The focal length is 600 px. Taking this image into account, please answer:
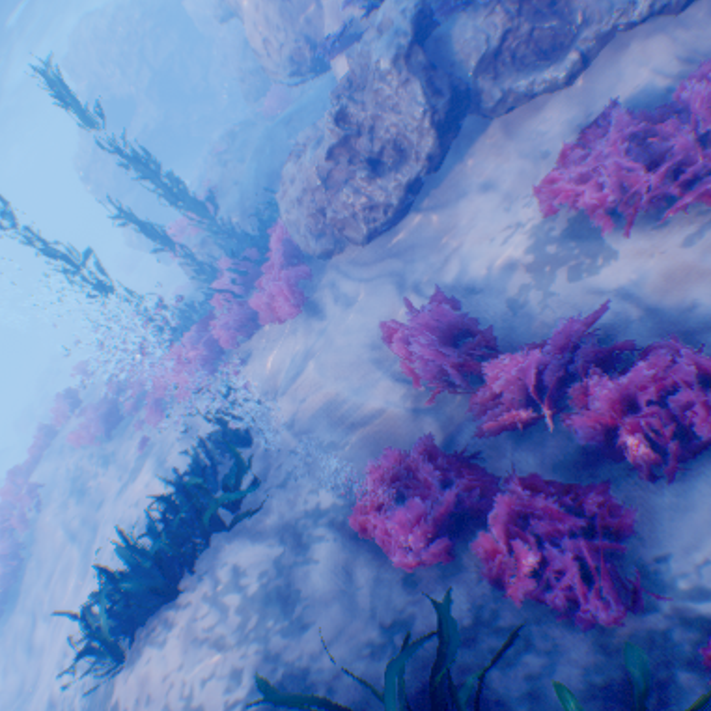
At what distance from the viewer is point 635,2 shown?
6697 mm

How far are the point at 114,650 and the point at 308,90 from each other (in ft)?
52.7

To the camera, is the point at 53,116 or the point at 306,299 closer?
the point at 306,299

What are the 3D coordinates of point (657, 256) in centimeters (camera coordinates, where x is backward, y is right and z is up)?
(-583, 292, 97)

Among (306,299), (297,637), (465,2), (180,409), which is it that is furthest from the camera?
(180,409)

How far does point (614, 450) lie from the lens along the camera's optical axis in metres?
5.00

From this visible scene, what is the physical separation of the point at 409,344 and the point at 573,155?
287cm

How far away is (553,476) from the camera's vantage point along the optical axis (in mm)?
5300

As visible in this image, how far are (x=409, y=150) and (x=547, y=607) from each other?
644cm

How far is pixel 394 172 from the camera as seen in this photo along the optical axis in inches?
350

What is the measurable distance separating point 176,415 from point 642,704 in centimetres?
1093

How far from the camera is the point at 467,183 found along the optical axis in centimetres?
878

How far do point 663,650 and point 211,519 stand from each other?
201 inches

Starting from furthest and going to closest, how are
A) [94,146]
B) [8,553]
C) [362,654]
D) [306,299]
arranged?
[94,146]
[8,553]
[306,299]
[362,654]

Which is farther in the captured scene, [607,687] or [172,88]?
[172,88]

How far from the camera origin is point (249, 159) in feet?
59.1

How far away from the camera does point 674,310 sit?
545 centimetres

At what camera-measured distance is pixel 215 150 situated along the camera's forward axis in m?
21.3

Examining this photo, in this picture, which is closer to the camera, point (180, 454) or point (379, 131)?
point (379, 131)

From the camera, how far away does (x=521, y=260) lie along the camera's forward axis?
7049 millimetres

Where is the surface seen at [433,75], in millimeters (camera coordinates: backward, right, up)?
(-8244, 1082, 3914)

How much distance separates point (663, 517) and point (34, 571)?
15.2 meters

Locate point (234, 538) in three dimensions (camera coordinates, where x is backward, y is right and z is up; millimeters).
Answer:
(-6848, -1395, -2078)
